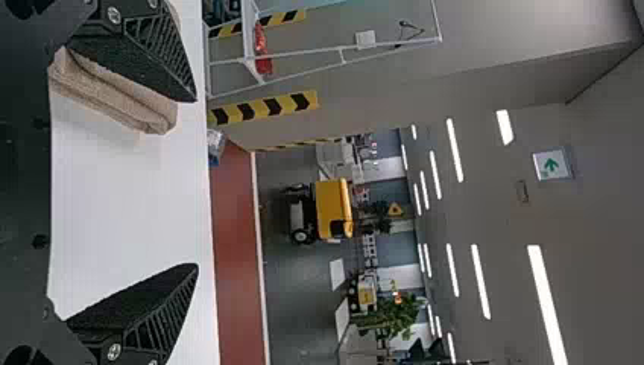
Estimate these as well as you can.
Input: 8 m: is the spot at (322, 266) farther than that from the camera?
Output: No
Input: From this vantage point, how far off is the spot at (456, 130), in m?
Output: Looks like 6.17 m.
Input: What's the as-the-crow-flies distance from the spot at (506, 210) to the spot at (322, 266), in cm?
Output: About 315 cm apart.
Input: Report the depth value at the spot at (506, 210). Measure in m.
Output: It's roughly 4.26 m from the lens.
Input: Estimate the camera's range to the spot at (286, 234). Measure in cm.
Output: The camera is 409 cm from the spot at (286, 234).
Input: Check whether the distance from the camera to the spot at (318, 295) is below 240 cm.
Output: No
